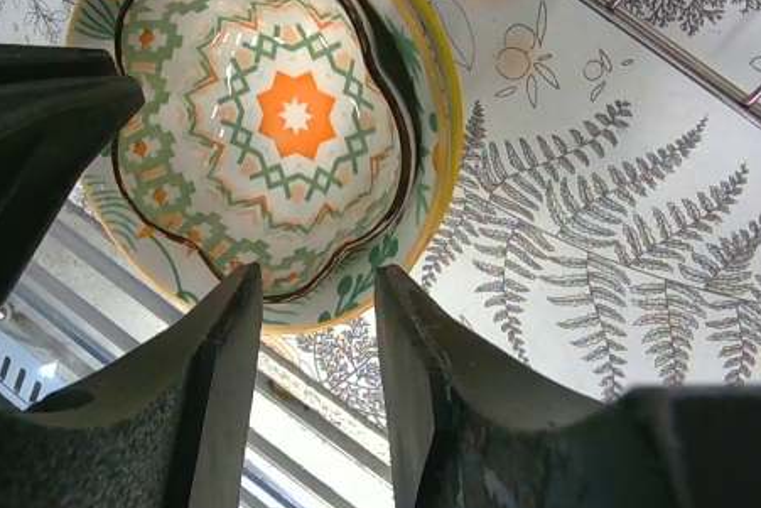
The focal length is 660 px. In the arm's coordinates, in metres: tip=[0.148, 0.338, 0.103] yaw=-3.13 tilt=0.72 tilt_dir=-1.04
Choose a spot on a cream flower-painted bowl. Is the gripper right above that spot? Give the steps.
Cream flower-painted bowl: at (267, 151)
Going straight down, the gripper lands at: (376, 226)
Offset right in the picture ~ -0.047 m
Offset up in the picture ~ 0.013 m
Picture right, in the arm's axes = (cos(yaw), sin(yaw)) = (cos(-3.13), sin(-3.13)) = (-1.000, -0.012)
Picture up, in the arm's axes = (-sin(yaw), cos(yaw)) = (0.012, -1.000)
Move = offset right * picture right + offset up * picture up = -0.047 * (-1.000, -0.012) + 0.013 * (0.012, -1.000) = (0.047, -0.012) m
Target = tip + move = (0.148, 0.338) + (0.047, -0.012) = (0.195, 0.326) m
Length of the move = sqrt(0.047**2 + (-0.012)**2) = 0.049 m
Lined up (within 0.02 m)? 0.049 >= 0.02, so no
